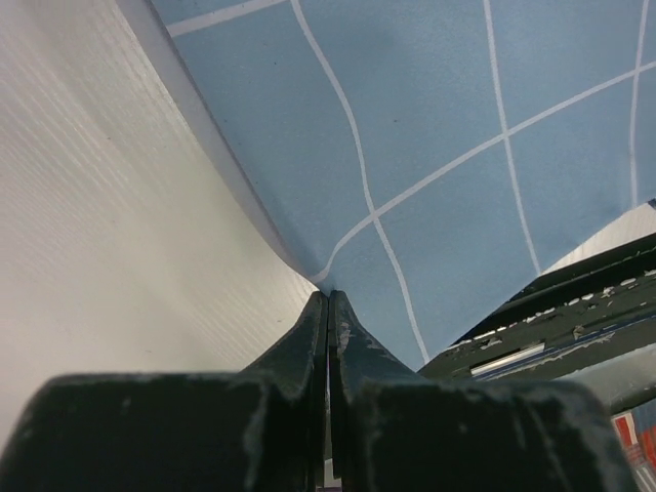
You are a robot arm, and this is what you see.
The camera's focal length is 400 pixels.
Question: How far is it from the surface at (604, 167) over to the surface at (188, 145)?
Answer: 0.23 m

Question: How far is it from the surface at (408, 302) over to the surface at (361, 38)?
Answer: 0.13 m

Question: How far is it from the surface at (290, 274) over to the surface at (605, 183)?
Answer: 0.20 m

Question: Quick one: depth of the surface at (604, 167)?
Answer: 0.23 m

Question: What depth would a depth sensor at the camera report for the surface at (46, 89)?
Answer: 0.16 m

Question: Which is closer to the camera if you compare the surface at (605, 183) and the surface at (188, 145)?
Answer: the surface at (188, 145)

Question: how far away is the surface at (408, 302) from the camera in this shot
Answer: 0.22 m

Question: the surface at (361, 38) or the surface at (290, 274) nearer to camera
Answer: the surface at (361, 38)

